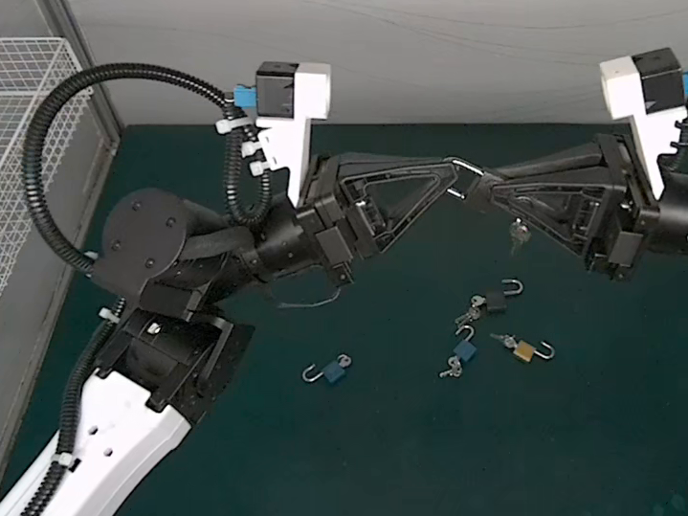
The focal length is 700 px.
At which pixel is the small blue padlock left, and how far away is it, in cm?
(311, 373), 93.9 cm
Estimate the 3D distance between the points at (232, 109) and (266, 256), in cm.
10.2
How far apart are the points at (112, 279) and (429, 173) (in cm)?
21.0
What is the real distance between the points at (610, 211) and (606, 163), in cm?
3.4
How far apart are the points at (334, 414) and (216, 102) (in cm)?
58.5
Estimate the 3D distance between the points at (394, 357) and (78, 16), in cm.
71.3
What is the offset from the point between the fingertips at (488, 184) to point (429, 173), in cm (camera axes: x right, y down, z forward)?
-4.2, -0.7, -1.4
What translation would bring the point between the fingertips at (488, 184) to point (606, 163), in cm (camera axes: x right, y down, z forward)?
7.9, -1.4, -1.7
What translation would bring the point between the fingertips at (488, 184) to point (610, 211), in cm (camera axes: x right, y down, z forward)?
7.9, 1.8, -2.7
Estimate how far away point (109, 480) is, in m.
0.435
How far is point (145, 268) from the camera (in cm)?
41.6
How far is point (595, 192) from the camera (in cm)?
46.2
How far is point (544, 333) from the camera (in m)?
0.988
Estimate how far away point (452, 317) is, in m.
0.988
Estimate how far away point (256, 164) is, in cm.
47.3
